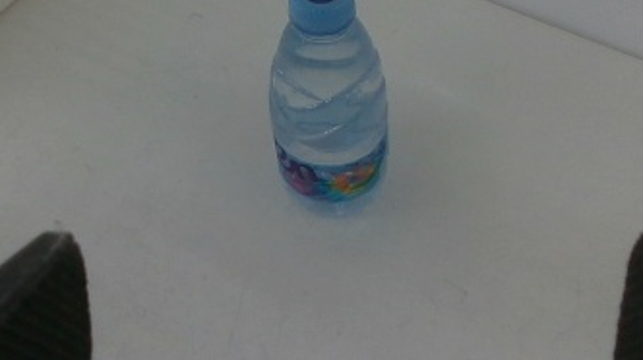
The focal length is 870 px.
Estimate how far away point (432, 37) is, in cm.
60.9
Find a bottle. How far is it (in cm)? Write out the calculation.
Pixel: (330, 95)
Edge pixels: (270, 91), (384, 91)
Size in the image = 384 − 270 = 114 px
Real size ≈ 6.0 cm
Depth = focal length × real size / size in the image = 870 × 6.0 / 114 = 45.8 cm
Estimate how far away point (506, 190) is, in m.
0.53
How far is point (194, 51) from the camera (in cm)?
61.1
